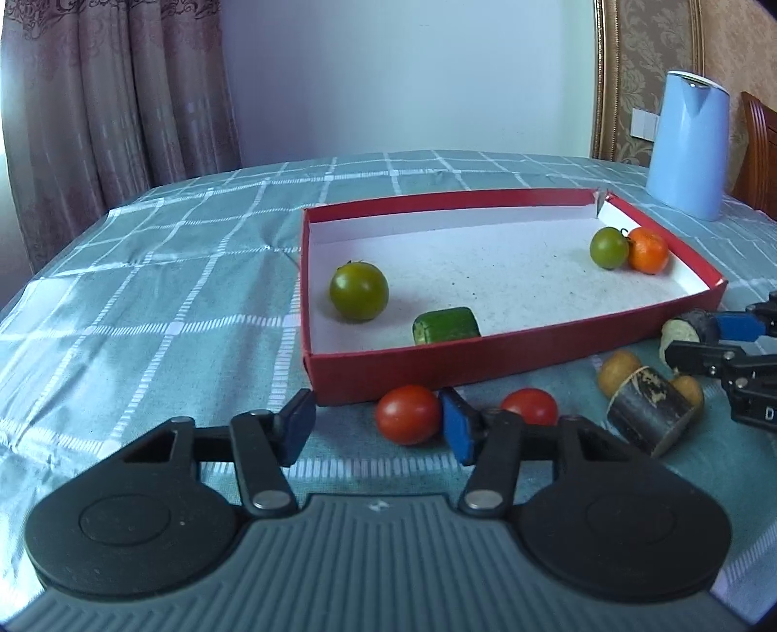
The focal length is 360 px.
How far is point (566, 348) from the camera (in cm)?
17.6
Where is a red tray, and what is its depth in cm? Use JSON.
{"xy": [486, 362], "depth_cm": 16.8}
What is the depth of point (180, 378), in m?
0.189
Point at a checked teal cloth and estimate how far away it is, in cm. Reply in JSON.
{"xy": [146, 292], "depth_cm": 27.2}
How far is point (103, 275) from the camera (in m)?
0.304
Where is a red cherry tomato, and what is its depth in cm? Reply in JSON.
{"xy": [408, 414], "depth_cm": 14.2}
